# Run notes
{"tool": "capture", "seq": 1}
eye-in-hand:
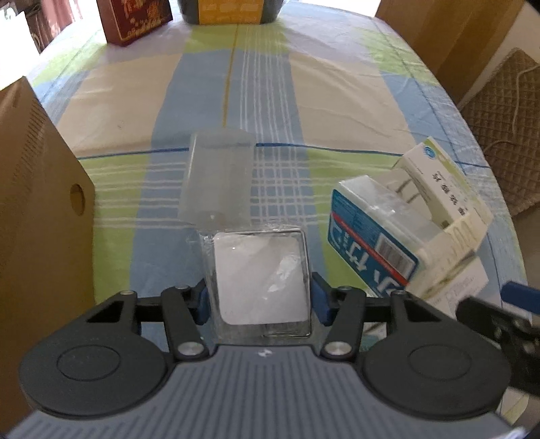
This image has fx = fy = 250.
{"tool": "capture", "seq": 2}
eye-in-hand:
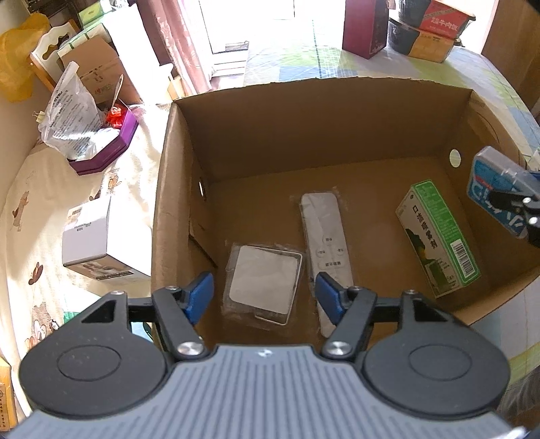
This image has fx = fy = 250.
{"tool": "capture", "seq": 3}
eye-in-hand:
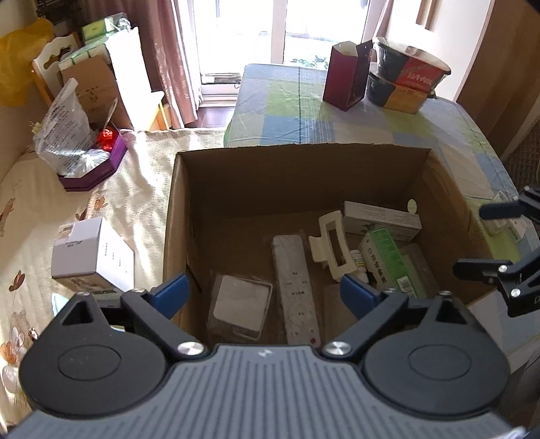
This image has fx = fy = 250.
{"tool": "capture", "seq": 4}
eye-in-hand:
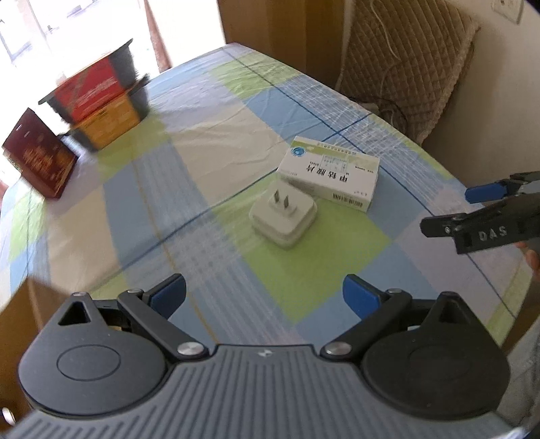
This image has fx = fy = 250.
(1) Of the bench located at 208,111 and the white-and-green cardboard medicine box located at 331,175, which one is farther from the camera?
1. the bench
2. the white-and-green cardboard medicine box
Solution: 1.
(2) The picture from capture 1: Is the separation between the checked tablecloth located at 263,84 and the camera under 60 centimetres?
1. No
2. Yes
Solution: 2.
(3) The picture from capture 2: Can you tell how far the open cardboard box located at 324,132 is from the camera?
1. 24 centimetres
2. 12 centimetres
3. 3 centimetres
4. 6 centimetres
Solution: 1.
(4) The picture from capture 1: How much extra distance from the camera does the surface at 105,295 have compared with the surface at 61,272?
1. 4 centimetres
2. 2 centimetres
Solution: 1.
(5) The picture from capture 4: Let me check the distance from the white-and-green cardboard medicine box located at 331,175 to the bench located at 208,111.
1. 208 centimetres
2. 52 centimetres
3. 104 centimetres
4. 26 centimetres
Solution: 4.
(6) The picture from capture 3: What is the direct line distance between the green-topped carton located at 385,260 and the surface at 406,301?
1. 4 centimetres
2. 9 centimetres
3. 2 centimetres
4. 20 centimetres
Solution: 4.
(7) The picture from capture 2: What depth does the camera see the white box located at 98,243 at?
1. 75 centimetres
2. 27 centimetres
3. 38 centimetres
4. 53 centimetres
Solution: 3.
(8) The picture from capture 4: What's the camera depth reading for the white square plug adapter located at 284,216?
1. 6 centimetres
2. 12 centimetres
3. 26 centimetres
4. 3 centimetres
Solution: 3.
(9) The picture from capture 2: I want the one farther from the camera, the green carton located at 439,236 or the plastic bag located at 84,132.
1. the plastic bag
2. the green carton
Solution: 1.
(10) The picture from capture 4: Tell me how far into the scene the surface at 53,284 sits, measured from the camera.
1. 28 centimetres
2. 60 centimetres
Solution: 1.
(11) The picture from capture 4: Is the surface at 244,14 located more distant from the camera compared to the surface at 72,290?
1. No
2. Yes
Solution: 2.
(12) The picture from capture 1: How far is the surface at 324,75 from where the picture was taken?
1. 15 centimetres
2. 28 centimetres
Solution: 2.
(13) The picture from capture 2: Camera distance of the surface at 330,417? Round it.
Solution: 4 centimetres.
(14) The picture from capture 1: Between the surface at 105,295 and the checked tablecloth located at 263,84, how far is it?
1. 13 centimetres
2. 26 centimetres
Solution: 2.
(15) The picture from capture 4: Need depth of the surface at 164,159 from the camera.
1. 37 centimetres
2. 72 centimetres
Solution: 1.
